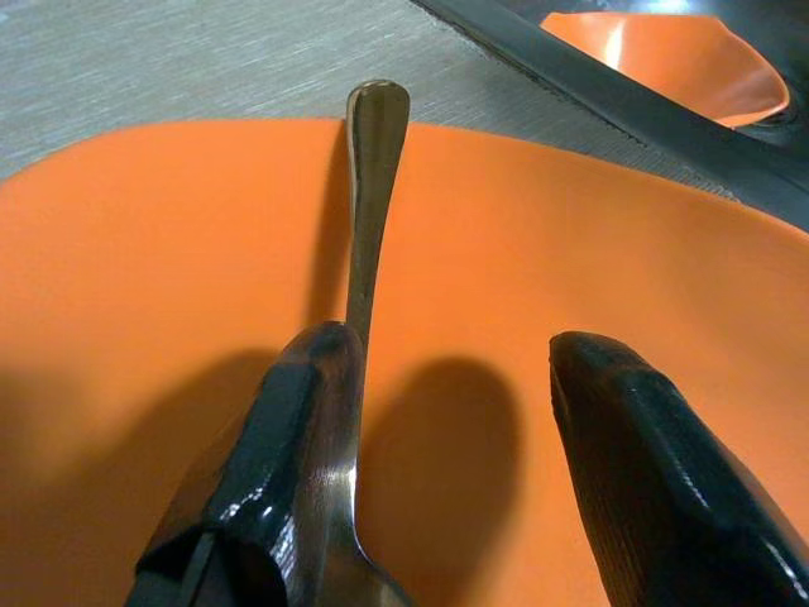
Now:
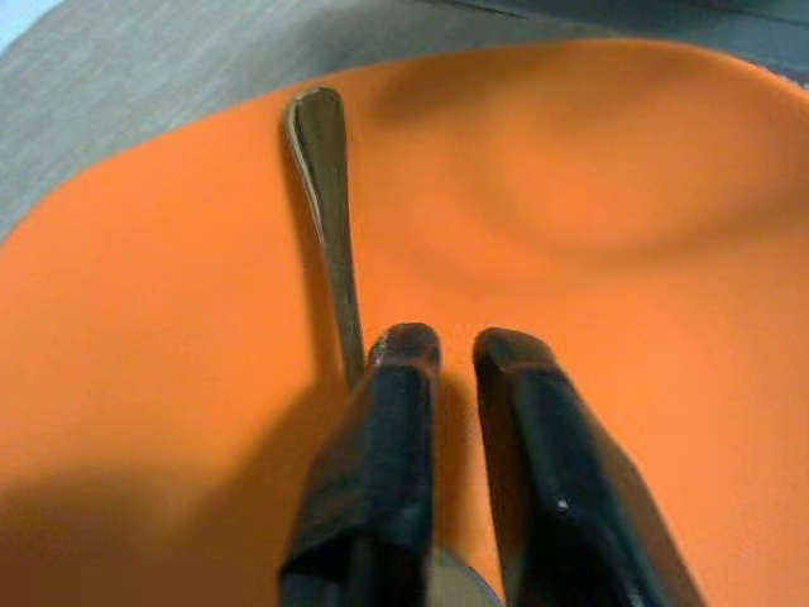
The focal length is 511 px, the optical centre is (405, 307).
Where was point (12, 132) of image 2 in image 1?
[76, 51]
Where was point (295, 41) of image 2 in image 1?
[405, 74]
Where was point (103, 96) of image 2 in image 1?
[187, 53]
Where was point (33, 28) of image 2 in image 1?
out of view
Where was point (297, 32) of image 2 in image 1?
[411, 67]
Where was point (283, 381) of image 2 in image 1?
hidden
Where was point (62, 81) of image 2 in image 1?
[149, 22]
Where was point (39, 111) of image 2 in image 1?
[114, 42]
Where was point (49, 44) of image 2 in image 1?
out of view
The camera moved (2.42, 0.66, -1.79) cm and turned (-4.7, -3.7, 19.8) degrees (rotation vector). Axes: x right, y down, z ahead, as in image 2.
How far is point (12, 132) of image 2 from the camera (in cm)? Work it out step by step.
Match in image 1: (76, 51)
Lens distortion: small
With the camera's turn undone = (76, 51) rotated by (4.7, 3.7, -19.8) degrees = (38, 132)
Shift in x = 38 - 12 = 26 px
Pixels from centre = 38 - 405 = -367 px
Depth = (focal length · move right - pixels from centre · move ahead) / shift = (511 · 2.42 - (-367) · (-1.79)) / 26 = (1236.62 - 656.93) / 26 = 579.69 / 26 = 22.3 cm
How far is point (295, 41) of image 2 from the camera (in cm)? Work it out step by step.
Match in image 1: (405, 74)
Lens distortion: small
With the camera's turn undone = (405, 74) rotated by (4.7, 3.7, -19.8) degrees = (349, 32)
Shift in x = 349 - 295 = 54 px
Pixels from centre = 349 - 405 = -56 px
Depth = (focal length · move right - pixels from centre · move ahead) / shift = (511 · 2.42 - (-56) · (-1.79)) / 54 = (1236.62 - 100.24) / 54 = 1136.38 / 54 = 21.0 cm
